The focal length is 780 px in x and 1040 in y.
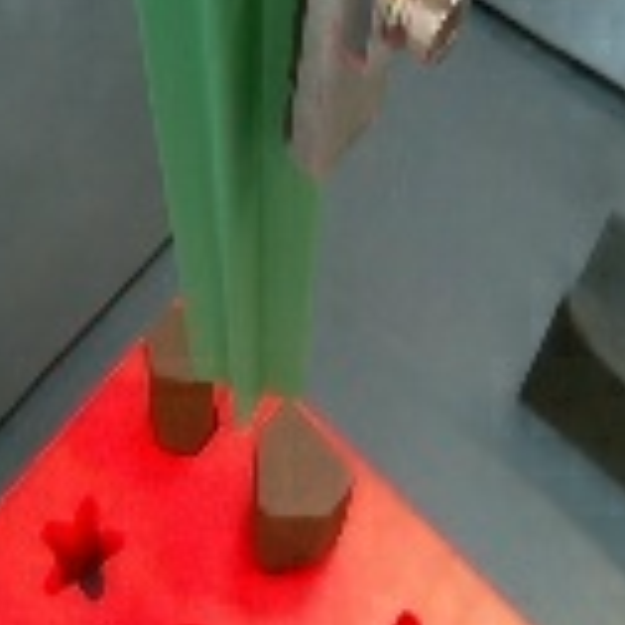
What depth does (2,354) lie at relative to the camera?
1.387 ft

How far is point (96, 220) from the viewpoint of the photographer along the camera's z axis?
1.502 feet

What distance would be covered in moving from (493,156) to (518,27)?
0.361 feet

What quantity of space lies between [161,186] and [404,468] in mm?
195

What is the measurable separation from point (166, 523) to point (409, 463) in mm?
149

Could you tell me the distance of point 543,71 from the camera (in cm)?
61.1

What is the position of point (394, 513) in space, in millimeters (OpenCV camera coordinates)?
(37, 70, 383)

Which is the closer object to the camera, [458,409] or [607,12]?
[458,409]

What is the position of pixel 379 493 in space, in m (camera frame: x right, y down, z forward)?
(0.030, 0.064, 0.386)

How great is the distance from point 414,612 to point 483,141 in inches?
11.53

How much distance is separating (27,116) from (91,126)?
0.135 feet

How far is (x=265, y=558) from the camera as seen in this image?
0.351 meters

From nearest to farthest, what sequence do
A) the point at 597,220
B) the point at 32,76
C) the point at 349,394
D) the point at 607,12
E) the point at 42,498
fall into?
the point at 42,498
the point at 32,76
the point at 349,394
the point at 597,220
the point at 607,12

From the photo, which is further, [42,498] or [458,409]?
[458,409]

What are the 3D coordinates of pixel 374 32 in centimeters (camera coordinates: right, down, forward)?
(0.9, -2.9, 10.8)

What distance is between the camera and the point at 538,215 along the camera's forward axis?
54.5cm

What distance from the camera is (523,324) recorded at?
504mm

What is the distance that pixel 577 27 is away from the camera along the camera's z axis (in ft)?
1.993

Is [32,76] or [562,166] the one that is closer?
[32,76]

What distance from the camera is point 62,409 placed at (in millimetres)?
439

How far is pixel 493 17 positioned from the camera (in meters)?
0.636

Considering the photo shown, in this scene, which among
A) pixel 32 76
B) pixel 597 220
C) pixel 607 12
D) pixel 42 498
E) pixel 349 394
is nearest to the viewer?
pixel 42 498

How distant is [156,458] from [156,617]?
5.8 cm
